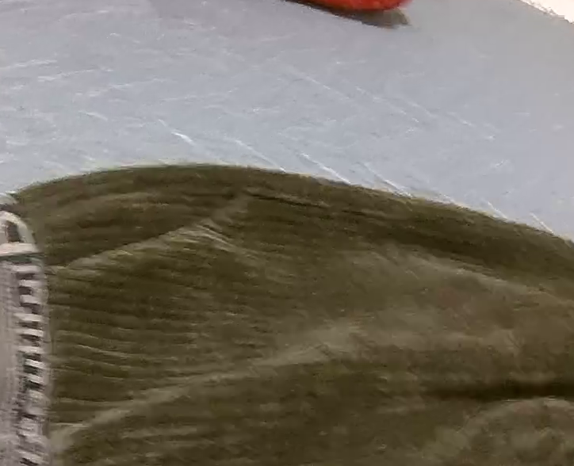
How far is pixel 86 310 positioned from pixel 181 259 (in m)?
0.051

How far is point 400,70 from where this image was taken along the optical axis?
607 millimetres

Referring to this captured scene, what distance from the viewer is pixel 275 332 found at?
10.49 inches

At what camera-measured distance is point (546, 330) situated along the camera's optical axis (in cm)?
30.5

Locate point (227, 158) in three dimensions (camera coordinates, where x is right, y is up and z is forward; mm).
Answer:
(-38, 50, 390)

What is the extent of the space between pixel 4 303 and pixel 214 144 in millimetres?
213

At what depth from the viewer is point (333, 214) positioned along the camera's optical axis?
329mm

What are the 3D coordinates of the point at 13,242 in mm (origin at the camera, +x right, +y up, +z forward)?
(-115, -1, 231)

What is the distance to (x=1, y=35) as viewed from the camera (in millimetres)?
450

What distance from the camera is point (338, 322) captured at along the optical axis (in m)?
0.283

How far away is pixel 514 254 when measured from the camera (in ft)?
1.121

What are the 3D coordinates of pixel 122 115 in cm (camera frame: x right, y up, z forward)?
(-11.1, 8.5, 39.6)

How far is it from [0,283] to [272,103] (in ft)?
0.971

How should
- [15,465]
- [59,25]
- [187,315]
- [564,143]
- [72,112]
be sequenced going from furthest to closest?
[564,143]
[59,25]
[72,112]
[187,315]
[15,465]

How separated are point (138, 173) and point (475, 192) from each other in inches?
11.34

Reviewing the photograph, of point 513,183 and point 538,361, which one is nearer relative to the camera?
point 538,361

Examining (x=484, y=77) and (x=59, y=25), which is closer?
(x=59, y=25)

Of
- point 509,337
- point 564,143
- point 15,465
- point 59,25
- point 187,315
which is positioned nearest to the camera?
point 15,465

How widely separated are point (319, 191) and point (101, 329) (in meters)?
0.153

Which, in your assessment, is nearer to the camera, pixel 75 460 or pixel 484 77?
pixel 75 460

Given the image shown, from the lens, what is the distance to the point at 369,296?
0.302 meters

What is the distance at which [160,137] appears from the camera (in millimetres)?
387

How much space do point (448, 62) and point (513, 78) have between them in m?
0.113
